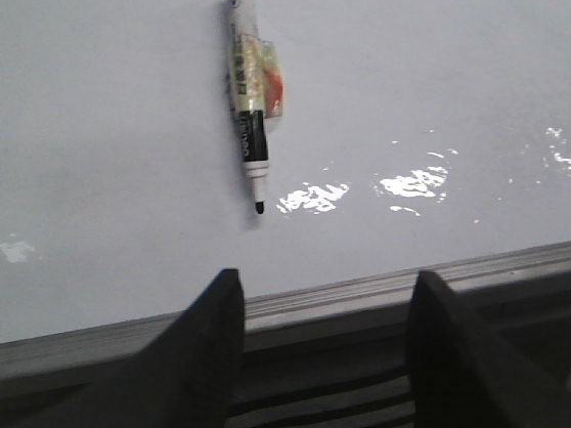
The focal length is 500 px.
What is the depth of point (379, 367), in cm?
40.5
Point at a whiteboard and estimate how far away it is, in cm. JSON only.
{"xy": [469, 118], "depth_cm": 31.3}
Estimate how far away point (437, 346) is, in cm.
9.0
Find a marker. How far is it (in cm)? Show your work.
Pixel: (247, 75)
Edges: (232, 88), (263, 86)
Apparent size = sqrt((263 - 232)^2 + (88 - 86)^2) = 31 px
Real size: about 1.7 cm
Depth = focal length * real size / apparent size = 500 * 1.7 / 31 = 27.4 cm
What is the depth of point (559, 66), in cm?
32.2
